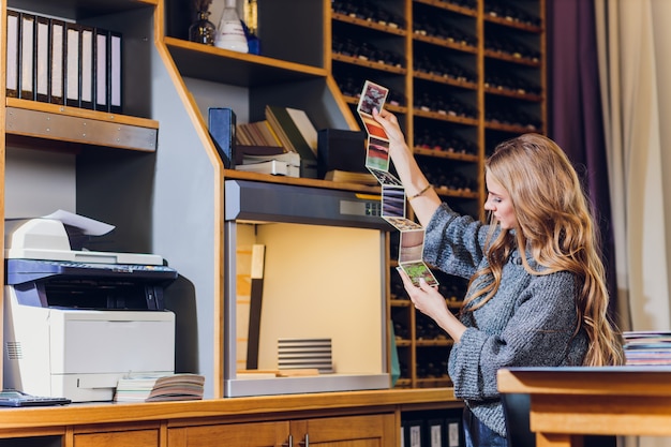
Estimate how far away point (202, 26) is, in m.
3.654
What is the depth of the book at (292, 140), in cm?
367.2
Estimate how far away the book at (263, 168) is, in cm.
337.5
